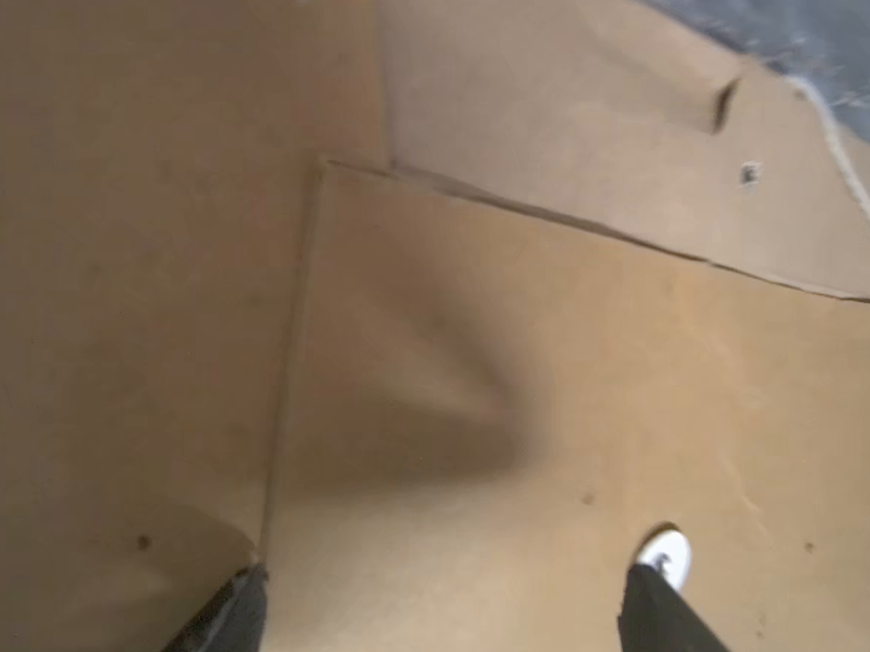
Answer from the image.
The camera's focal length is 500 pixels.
Q1. Follow the gripper's pointing line: does it get within 15 mm of the paper at (x=548, y=389)? (Y/N)
A1. N

Q2. How far forward is the paper at (x=548, y=389), measured from the fingertips along where the gripper points, in millimetres? Number only.
A2. 36

